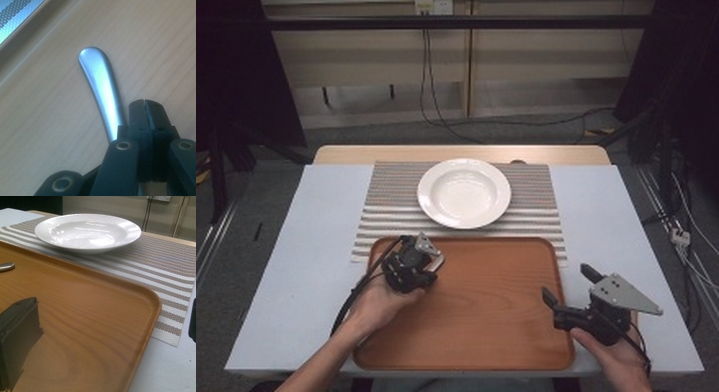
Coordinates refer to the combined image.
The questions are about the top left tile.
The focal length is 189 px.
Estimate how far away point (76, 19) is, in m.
0.130
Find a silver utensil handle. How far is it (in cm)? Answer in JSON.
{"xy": [100, 81], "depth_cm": 11.6}
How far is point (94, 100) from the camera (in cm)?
11.7
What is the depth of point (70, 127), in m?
0.113
